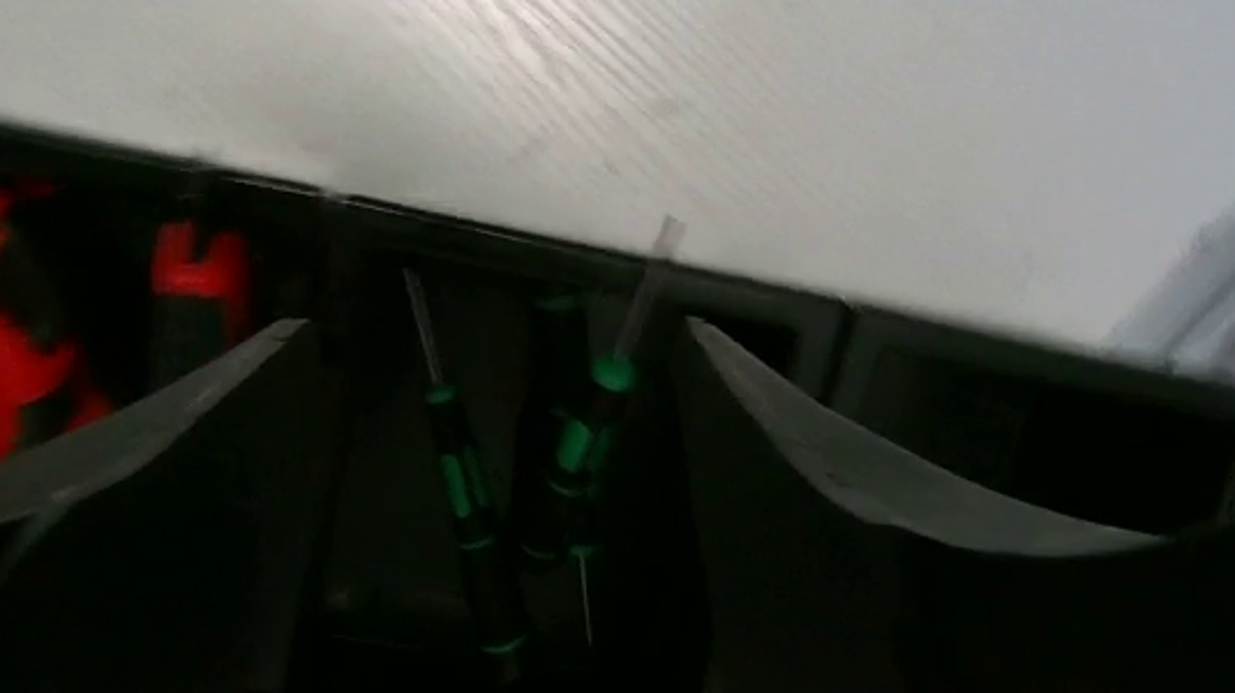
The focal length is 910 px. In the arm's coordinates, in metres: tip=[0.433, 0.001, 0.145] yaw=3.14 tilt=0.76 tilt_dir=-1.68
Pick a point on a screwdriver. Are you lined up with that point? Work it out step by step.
Screwdriver: at (492, 590)
Spot straight below the gripper: (471, 243)
Offset right in the image ≈ 0.006 m
Offset up in the image ≈ -0.105 m
Image right, in the arm's axes = (cos(yaw), sin(yaw)) = (cos(3.14), sin(3.14)) = (-1.000, 0.002)
Image up, in the arm's axes = (-sin(yaw), cos(yaw)) = (-0.002, -1.000)
Move = offset right × image right + offset up × image up = 0.006 × (-1.000, 0.002) + (-0.105) × (-0.002, -1.000) = (-0.006, 0.105) m
New position = tip + move = (0.433, 0.001) + (-0.006, 0.105) = (0.427, 0.106) m
Distance to move = √((-0.006)² + 0.105²) = 0.105 m
Lined up (within 0.02 m)? 0.105 ≥ 0.02, so no
